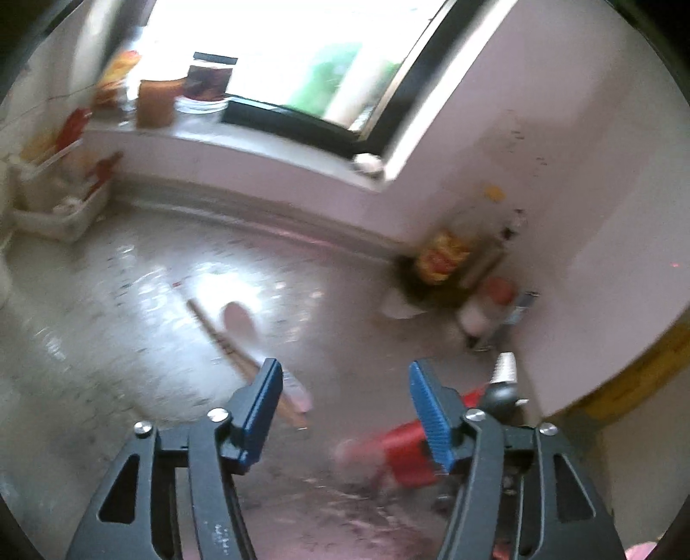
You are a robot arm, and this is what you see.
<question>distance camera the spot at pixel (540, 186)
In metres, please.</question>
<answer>0.40</answer>
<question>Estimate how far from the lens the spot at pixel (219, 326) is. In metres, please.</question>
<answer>0.28</answer>
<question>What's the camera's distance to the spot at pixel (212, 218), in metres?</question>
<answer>0.38</answer>
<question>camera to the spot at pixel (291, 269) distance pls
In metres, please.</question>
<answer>0.39</answer>
